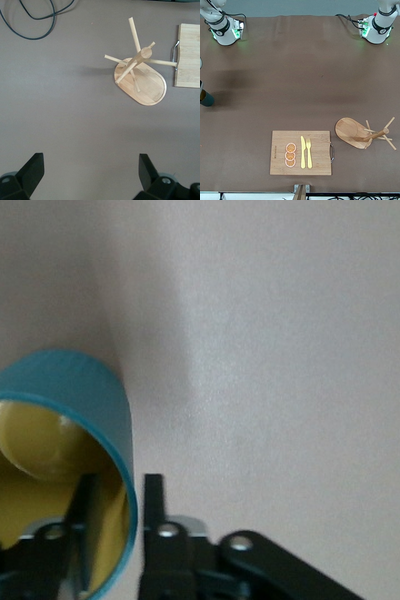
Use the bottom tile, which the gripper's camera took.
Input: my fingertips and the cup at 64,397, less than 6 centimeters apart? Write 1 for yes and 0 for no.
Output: 1
